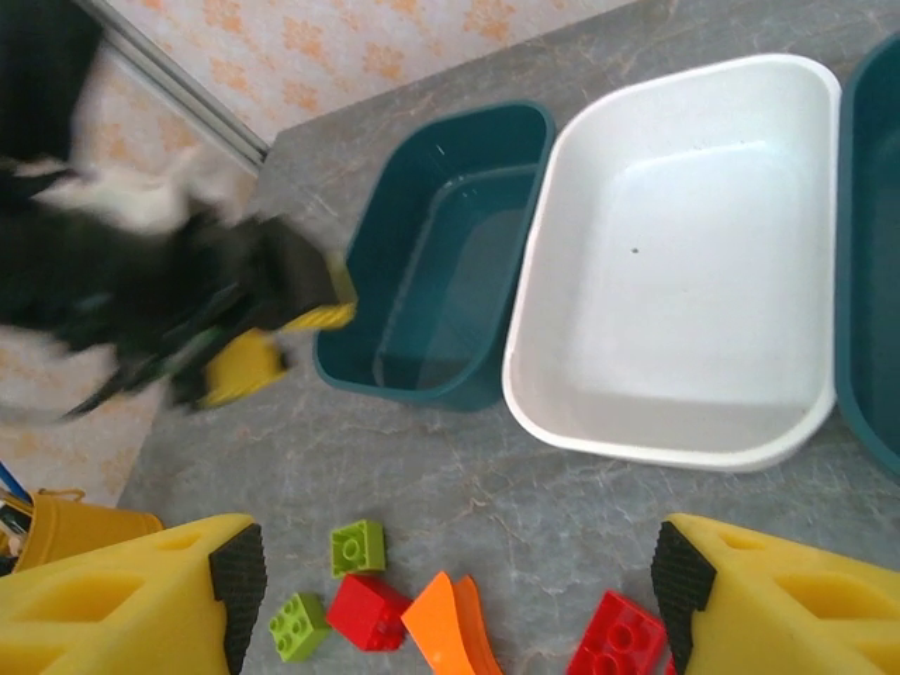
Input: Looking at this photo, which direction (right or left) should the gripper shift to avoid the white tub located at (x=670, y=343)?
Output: Left
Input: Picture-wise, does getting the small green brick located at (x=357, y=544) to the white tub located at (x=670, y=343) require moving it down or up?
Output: Up
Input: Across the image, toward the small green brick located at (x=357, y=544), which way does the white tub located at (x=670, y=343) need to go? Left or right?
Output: Left
